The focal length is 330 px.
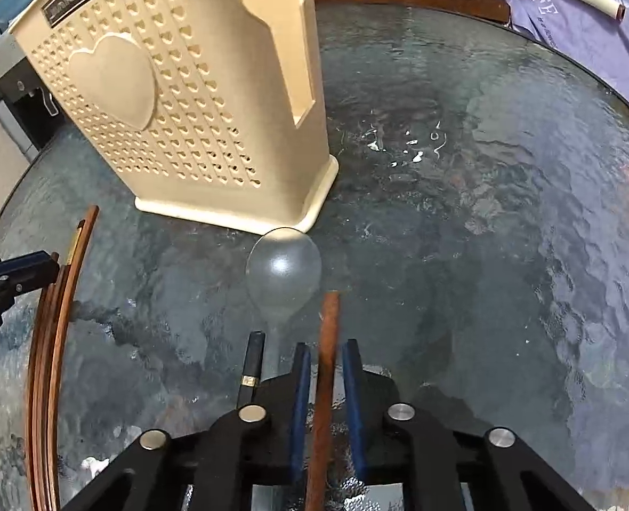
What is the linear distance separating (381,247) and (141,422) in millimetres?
145

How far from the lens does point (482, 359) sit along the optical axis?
0.387 feet

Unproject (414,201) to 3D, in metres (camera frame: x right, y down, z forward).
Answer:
(0.053, -0.029, 0.167)

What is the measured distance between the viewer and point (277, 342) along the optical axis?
13.7cm

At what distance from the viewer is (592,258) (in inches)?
5.11

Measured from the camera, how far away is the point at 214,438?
0.068m

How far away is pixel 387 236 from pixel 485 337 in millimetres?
68

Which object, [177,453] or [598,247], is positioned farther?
[598,247]

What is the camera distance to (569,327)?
115 mm

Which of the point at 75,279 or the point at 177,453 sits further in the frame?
the point at 75,279

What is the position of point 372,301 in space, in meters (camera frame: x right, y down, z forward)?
(0.025, 0.020, 0.141)

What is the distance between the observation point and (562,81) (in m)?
0.227

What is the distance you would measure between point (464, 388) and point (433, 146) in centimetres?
14.4

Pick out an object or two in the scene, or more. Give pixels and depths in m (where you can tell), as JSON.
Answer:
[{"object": "black chopstick", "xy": [254, 354], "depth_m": 0.131}, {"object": "holder", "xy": [179, 110], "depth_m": 0.110}, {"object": "clear spoon", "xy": [284, 275]}]

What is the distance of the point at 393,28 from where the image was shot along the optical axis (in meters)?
0.323

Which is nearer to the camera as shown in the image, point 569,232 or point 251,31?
point 251,31

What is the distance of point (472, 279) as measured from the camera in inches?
5.43

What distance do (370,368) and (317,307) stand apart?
0.118 feet
